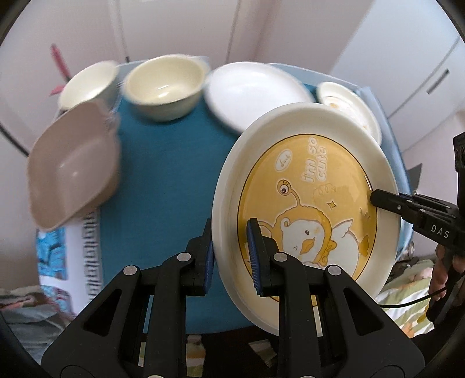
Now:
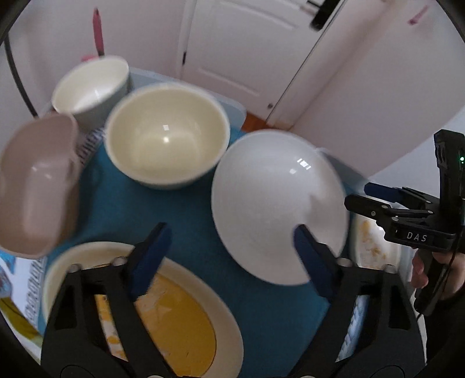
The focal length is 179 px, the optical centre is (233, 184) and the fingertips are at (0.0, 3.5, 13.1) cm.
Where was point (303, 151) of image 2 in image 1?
[260, 68]
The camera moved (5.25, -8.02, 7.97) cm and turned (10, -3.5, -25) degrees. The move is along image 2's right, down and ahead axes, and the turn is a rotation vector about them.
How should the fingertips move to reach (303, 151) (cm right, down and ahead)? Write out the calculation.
Match in image 1: (260, 68)
Lens distortion: too large to triangulate
Depth ~ 24.7 cm
Right of the camera ~ 10.4 cm
Down from the camera ~ -4.8 cm
From the fingertips = (right, down, depth) - fingertips = (10.4, -4.8, 24.7) - (0.0, 3.5, 13.1) = (10.4, -8.3, 11.6) cm
Between the fingers? no
